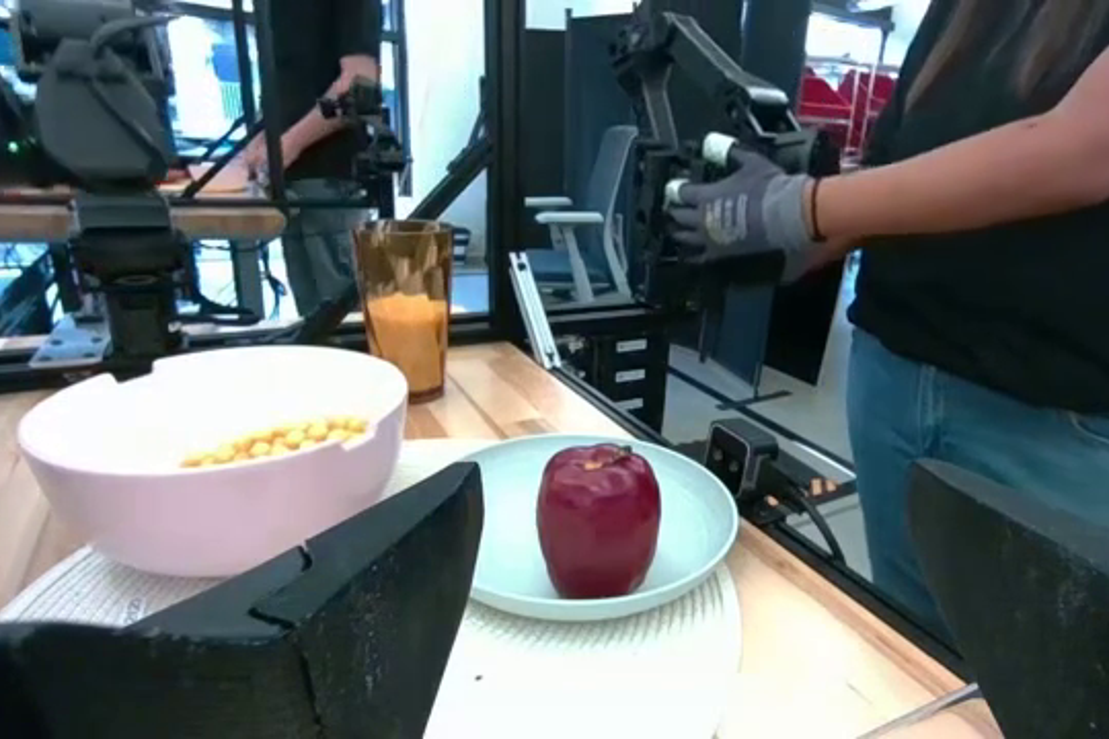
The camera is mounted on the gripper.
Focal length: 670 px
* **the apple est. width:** 6 centimetres.
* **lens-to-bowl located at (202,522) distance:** 31 centimetres.
